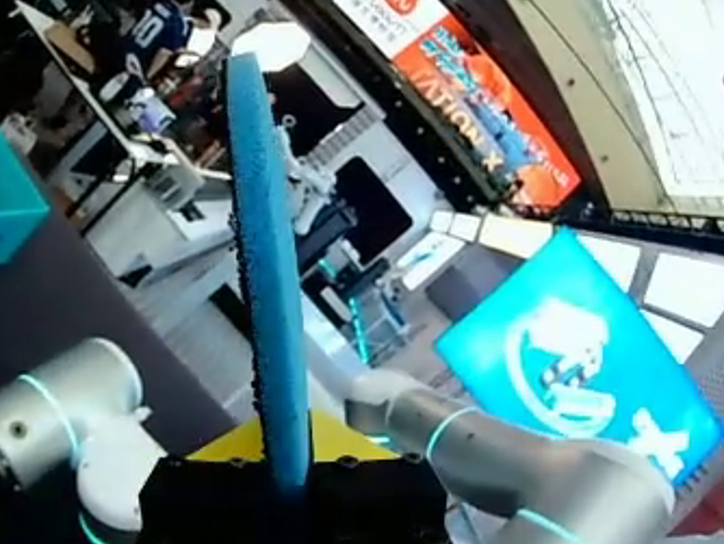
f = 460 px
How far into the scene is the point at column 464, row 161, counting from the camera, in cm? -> 657.8
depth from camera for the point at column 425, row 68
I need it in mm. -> 6324
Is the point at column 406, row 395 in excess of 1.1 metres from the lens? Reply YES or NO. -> NO
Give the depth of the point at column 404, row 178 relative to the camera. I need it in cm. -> 663.2
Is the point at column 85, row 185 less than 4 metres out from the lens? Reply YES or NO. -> YES
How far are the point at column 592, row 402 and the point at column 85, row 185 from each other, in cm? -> 255.6
